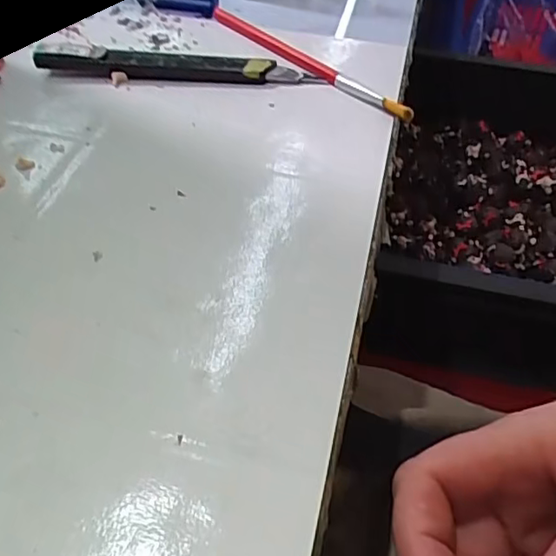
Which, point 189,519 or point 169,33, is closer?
point 189,519

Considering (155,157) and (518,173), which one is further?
(518,173)

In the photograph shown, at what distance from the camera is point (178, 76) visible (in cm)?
29.6

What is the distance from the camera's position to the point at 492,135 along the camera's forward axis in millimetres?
729

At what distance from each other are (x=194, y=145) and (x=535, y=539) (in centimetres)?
20.3

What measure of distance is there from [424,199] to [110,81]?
0.443 meters

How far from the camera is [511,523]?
191 mm

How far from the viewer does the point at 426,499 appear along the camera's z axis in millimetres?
178

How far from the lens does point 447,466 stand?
183mm

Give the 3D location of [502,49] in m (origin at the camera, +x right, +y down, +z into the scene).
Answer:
(0.480, -0.487, 1.275)

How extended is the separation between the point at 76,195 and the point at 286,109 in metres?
0.105

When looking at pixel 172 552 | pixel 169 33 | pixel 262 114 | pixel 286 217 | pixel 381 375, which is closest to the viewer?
pixel 172 552

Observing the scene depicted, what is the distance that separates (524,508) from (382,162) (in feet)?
0.500

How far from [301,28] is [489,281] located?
0.241 metres

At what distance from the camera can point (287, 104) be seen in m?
0.287

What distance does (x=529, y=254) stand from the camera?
0.584m

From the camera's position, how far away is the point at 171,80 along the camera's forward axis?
0.297m

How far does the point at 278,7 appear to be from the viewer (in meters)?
0.368

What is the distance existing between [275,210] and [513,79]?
2.191 ft

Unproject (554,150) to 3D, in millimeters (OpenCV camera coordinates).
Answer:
(343, -158, 738)

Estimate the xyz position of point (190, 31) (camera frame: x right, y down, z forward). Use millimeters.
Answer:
(-50, -140, 339)

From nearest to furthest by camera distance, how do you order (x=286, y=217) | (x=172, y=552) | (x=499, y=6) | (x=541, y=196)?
1. (x=172, y=552)
2. (x=286, y=217)
3. (x=541, y=196)
4. (x=499, y=6)

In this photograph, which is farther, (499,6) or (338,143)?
(499,6)
